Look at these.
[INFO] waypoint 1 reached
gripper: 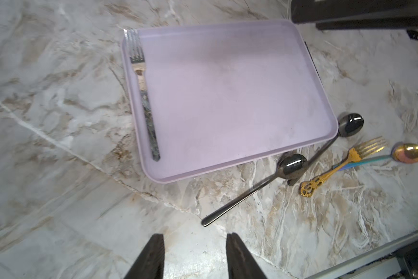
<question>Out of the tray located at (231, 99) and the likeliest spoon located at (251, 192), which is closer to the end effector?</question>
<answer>the likeliest spoon</answer>
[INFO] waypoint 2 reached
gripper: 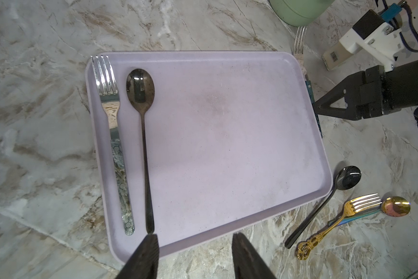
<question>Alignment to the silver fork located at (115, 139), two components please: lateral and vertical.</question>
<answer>left: 10.8cm / up: 0.1cm</answer>
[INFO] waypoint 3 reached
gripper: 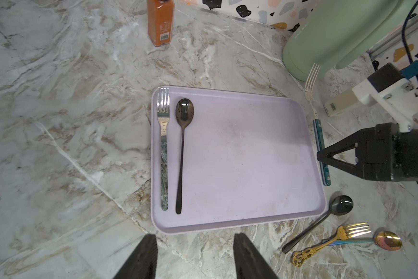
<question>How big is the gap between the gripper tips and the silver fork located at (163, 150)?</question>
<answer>21.7cm</answer>
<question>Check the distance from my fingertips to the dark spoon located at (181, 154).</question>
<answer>21.7cm</answer>
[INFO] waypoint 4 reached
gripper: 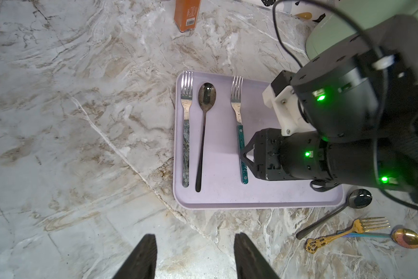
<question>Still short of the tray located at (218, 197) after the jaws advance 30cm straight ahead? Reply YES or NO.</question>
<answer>NO</answer>
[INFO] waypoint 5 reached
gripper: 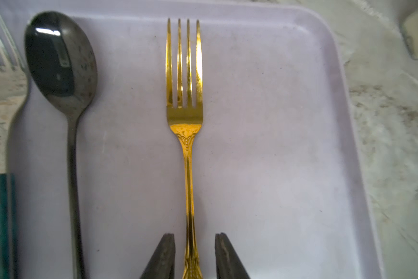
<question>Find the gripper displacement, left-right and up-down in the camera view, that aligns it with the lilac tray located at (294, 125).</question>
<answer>right: 7.5cm / up: 4.6cm</answer>
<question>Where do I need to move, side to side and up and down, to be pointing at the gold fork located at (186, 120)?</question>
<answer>left: 0.8cm / up: 5.3cm</answer>
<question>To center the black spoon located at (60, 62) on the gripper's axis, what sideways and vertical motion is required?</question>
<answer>left: 8.2cm / up: 8.7cm</answer>
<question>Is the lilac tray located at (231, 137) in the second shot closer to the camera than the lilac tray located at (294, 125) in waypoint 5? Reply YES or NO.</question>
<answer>NO</answer>
